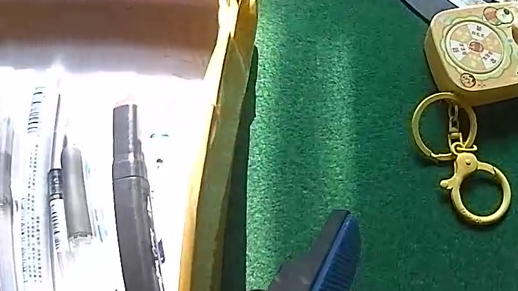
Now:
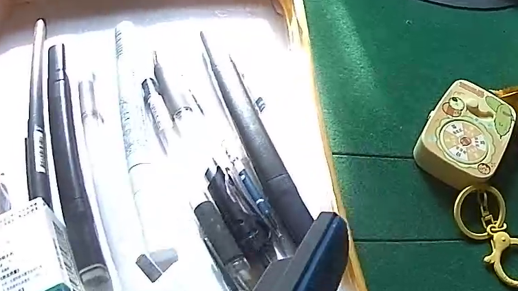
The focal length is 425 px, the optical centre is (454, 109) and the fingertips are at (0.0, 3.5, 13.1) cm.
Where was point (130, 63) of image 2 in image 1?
[43, 140]
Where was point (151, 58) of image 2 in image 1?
[61, 142]
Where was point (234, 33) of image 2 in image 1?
[157, 97]
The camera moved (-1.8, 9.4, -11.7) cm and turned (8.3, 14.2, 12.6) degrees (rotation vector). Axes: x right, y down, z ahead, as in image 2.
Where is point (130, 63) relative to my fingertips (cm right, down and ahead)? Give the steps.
Match in image 1: (43, 140)
Lens distortion: too large to triangulate
Estimated depth ≈ 18.4 cm
Right of the camera ≈ -17.9 cm
Down from the camera ≈ -2.5 cm
Offset = (right, down, depth) - fingertips = (-17.9, -2.5, 18.4) - (0.0, 3.5, 13.1) = (-17.9, -6.0, 5.3) cm
Between the fingers? no
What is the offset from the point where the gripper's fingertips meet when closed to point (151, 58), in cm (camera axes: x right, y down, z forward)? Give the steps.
Match in image 1: (61, 142)
Lens distortion: too large to triangulate
Estimated depth ≈ 19.6 cm
Right of the camera ≈ -17.2 cm
Down from the camera ≈ -2.9 cm
Offset = (right, down, depth) - fingertips = (-17.2, -2.9, 19.6) - (0.0, 3.5, 13.1) = (-17.2, -6.4, 6.5) cm
Between the fingers? no
